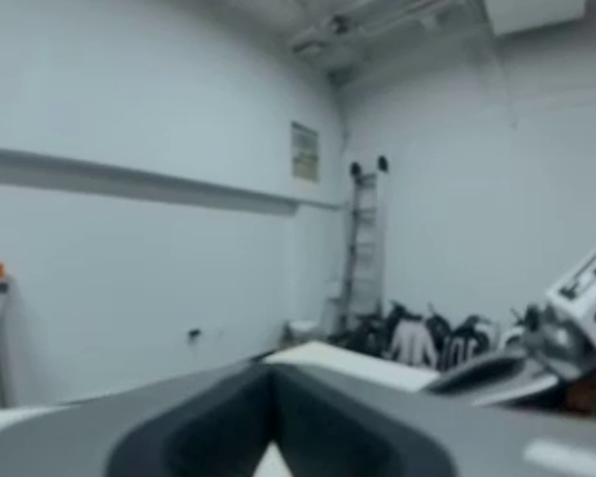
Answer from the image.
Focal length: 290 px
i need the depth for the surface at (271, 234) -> Roughly 2556 mm.
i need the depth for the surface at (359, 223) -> Roughly 3163 mm.
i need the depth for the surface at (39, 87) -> Roughly 1071 mm.
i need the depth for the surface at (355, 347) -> Roughly 2180 mm.
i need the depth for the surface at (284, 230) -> Roughly 2690 mm.
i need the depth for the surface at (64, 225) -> Roughly 1308 mm.
